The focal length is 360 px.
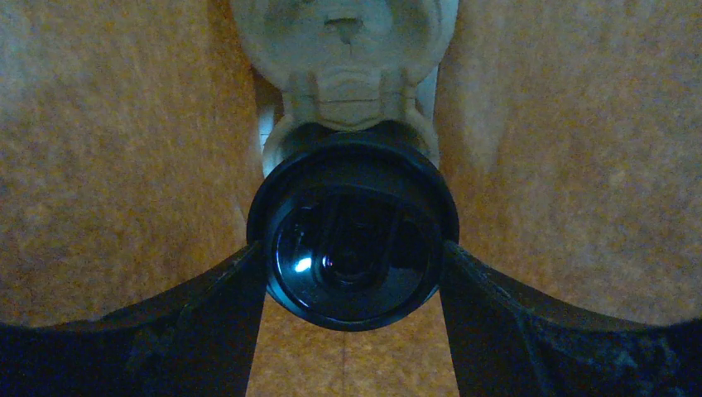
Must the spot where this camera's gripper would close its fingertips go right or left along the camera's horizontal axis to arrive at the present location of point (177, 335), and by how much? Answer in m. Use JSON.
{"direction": "left", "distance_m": 0.035}

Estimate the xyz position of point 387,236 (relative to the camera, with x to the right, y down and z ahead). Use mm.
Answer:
(13, 13, 136)

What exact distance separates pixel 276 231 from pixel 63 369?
87 millimetres

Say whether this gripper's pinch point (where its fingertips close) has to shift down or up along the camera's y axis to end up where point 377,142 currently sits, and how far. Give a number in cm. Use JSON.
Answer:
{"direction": "up", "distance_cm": 4.1}

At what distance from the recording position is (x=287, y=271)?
0.459 feet

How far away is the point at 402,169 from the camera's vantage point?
0.450ft

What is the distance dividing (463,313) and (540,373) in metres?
0.05

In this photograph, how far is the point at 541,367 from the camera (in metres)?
0.06

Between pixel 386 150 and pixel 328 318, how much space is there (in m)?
0.07

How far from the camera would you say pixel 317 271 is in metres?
0.14

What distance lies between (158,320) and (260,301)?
2.61 inches

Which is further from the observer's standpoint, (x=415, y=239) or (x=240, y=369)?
(x=415, y=239)

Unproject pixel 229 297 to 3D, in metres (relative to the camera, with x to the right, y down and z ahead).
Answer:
(-0.035, 0.027, 0.101)

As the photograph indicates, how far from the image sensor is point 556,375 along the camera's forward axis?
0.06 metres

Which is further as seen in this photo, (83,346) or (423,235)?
(423,235)

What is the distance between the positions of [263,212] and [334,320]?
2.05 inches

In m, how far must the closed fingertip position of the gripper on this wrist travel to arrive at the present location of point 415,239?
0.03

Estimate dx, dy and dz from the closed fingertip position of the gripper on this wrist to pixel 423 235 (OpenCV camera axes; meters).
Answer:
(0.026, -0.006, -0.016)

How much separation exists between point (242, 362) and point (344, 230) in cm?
5.7

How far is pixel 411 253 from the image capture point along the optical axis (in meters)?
0.14

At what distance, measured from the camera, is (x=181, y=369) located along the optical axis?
7.3 cm

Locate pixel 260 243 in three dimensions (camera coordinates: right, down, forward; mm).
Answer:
(-35, 15, 135)

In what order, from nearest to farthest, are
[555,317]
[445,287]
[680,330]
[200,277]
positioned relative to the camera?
1. [680,330]
2. [555,317]
3. [200,277]
4. [445,287]

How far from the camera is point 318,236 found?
0.14 meters

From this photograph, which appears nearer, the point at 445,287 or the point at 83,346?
the point at 83,346

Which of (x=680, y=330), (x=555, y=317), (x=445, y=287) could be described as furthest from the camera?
(x=445, y=287)

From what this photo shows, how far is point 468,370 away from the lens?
105 millimetres
